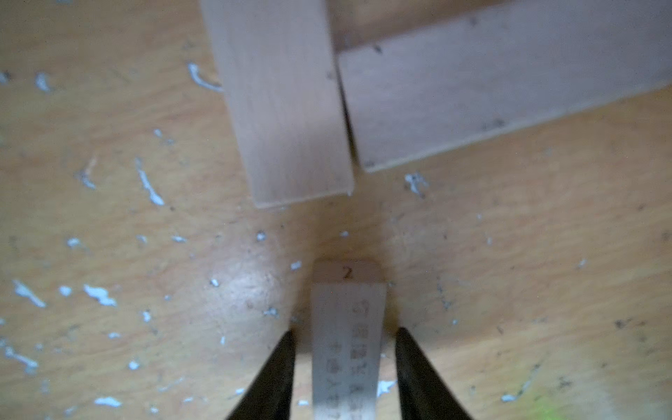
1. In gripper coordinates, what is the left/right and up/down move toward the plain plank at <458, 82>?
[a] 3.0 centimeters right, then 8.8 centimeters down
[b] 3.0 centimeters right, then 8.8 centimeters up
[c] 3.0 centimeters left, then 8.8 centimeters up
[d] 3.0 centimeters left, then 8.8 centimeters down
b
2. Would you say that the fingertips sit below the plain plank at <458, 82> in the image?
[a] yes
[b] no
a
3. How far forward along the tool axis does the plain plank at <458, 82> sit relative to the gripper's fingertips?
0.5 centimeters
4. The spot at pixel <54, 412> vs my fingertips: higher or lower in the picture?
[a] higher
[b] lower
b
